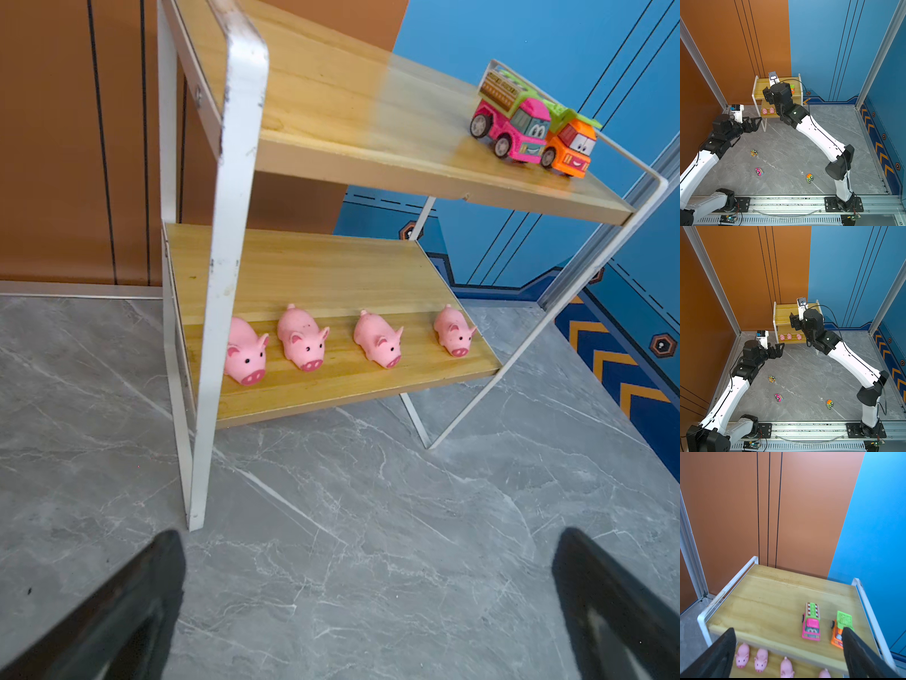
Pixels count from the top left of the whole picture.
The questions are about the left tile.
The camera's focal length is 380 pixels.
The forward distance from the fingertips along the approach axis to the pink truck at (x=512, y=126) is 18.6 cm.
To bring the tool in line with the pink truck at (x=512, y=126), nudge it right.
